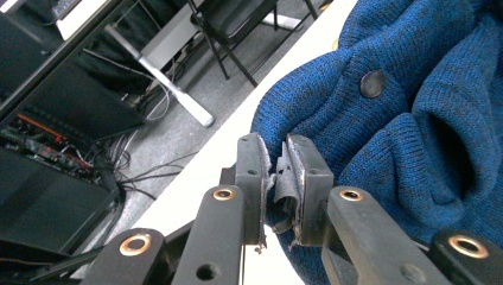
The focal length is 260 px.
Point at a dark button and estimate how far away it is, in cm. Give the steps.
Location: (373, 83)
Edge pixels: (373, 70), (373, 97)
Apparent size = 97 - 70 = 27 px
Real size ≈ 1.2 cm
Distance from the camera = focal length * real size / apparent size = 260 * 1.2 / 27 = 11.6 cm
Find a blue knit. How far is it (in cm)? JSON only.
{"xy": [416, 147], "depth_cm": 10.6}
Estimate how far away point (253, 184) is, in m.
0.077
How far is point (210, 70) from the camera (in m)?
1.742
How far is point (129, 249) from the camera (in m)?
0.057
